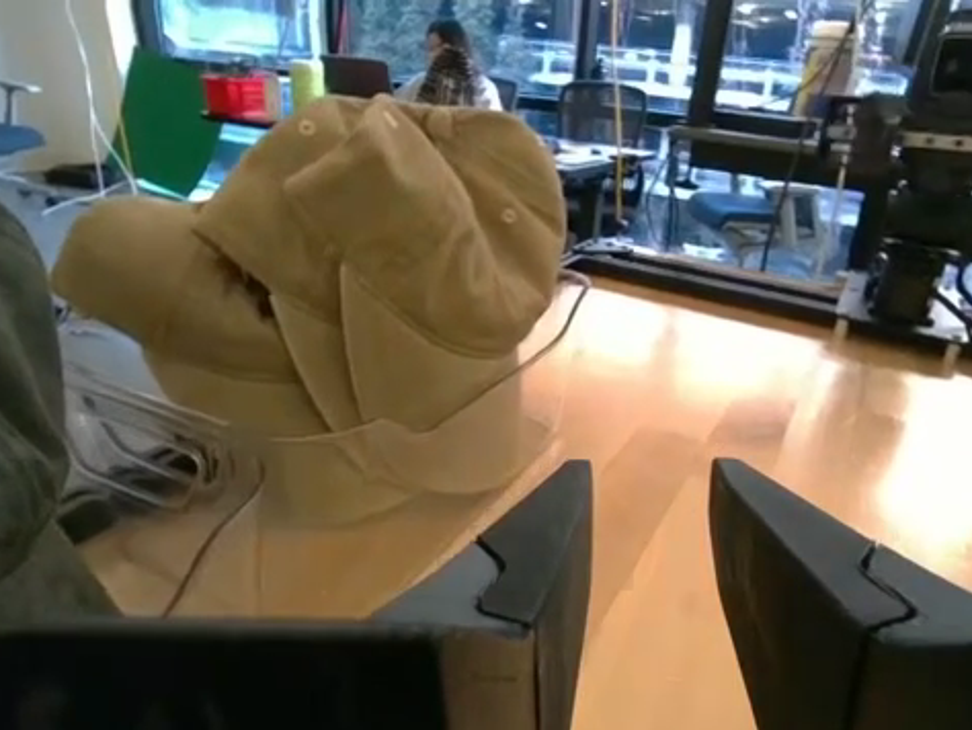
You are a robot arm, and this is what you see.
How far away is the tan hat seen at x=384, y=212 from the hand's fingertips? Report lengths in metres.
=> 0.220 m
